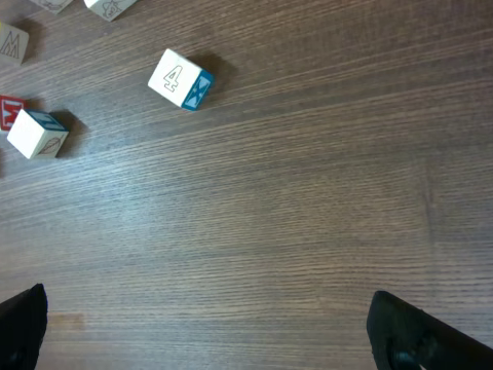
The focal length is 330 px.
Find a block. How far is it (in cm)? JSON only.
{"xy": [182, 81], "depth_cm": 22.8}
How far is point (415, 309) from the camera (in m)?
0.078
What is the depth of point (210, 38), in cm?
25.0
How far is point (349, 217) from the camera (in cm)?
23.2
